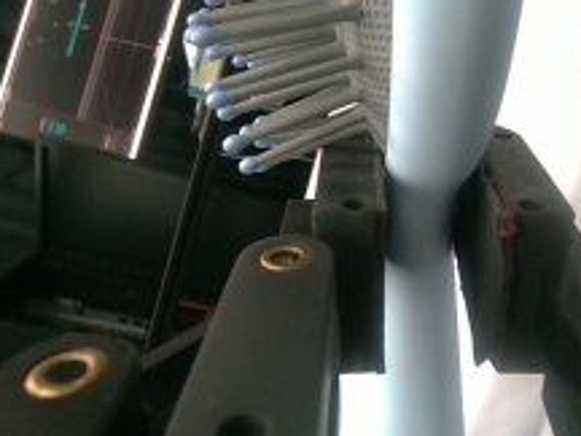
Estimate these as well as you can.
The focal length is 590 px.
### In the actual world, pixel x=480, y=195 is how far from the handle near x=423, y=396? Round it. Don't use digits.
four centimetres

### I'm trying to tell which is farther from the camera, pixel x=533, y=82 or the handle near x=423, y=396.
pixel x=533, y=82

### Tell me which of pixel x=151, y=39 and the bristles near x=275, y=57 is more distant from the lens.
pixel x=151, y=39

